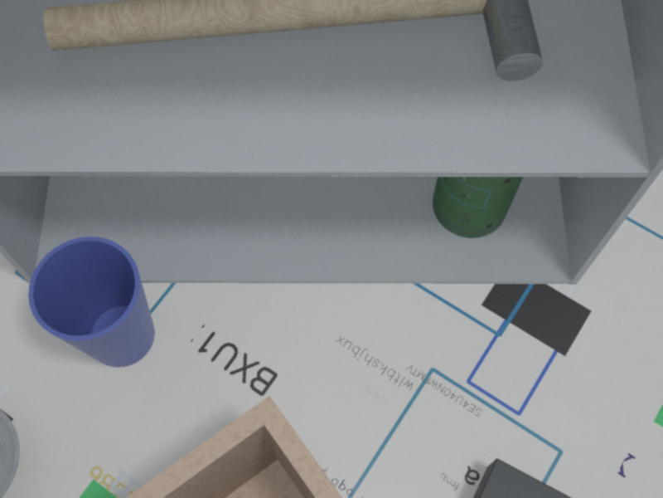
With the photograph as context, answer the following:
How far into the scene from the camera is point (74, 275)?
1.813 feet

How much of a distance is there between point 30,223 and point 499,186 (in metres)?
0.338

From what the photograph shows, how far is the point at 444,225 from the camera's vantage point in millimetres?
629

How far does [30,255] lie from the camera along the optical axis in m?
0.609

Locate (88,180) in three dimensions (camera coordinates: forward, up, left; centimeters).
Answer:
(64.9, 5.4, 19.0)

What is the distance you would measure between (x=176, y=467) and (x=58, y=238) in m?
0.252

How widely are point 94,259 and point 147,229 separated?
0.090m

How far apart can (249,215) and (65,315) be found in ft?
0.517

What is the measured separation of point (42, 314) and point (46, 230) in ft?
0.439

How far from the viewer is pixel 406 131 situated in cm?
47.2

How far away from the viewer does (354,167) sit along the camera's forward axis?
1.518 ft

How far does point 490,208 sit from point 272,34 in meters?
0.197

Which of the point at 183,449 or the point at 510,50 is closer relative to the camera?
the point at 510,50

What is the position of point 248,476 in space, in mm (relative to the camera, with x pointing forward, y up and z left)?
(549, -150, 55)

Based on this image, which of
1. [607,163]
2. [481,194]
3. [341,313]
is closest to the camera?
[607,163]

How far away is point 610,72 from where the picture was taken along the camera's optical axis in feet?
1.599

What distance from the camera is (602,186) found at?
54.2cm

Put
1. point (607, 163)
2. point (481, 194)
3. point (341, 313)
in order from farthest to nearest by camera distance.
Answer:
1. point (341, 313)
2. point (481, 194)
3. point (607, 163)

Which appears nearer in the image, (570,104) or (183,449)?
(570,104)

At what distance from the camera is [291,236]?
630mm

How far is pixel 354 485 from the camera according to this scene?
0.562 meters

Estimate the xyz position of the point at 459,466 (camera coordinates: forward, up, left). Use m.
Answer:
(0.567, -0.148, -0.087)
